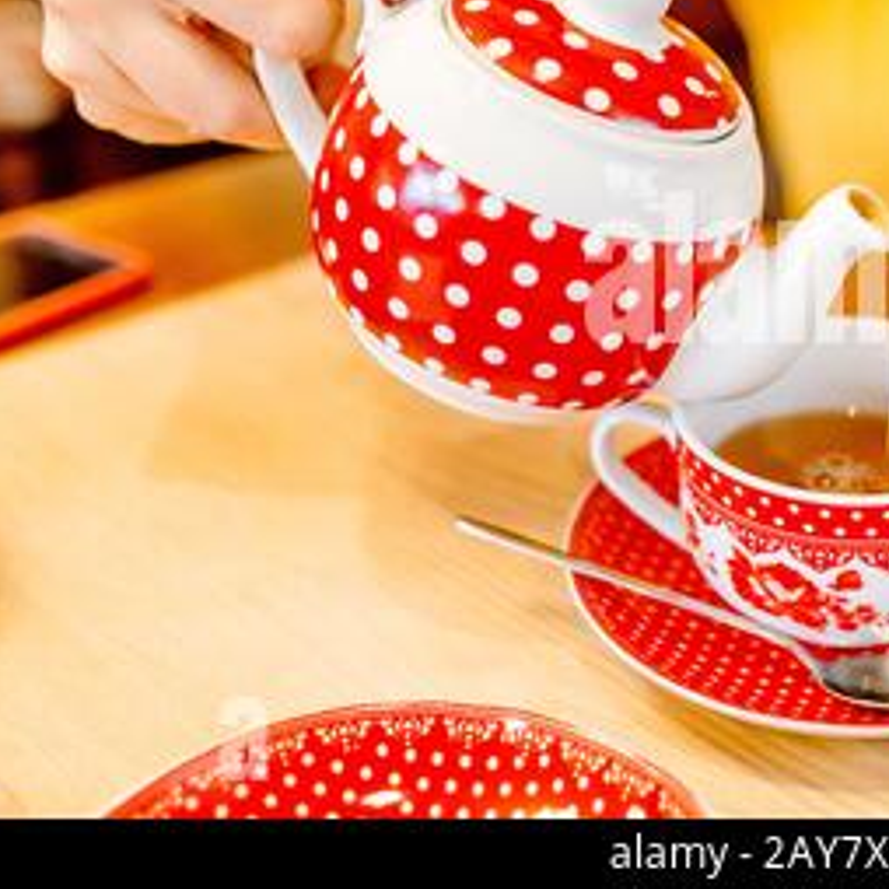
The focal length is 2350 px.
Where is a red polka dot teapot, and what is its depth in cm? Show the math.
Position in the image: (558, 197)
Edge pixels: (257, 57), (817, 316)
Size in pixels = √((817 − 257)² + (316 − 57)²) = 617 px
True size ≈ 16.3 cm
Distance from the camera = focal length × true size ÷ size in pixels = 2350 × 16.3 ÷ 617 = 62.1 cm
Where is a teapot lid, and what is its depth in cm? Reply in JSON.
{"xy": [603, 43], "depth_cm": 62.3}
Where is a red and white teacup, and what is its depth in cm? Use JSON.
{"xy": [838, 530], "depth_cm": 64.2}
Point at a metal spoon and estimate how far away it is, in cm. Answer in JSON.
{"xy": [834, 677], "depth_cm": 66.7}
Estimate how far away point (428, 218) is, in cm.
61.1
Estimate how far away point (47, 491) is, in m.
0.758
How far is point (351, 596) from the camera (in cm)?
71.4
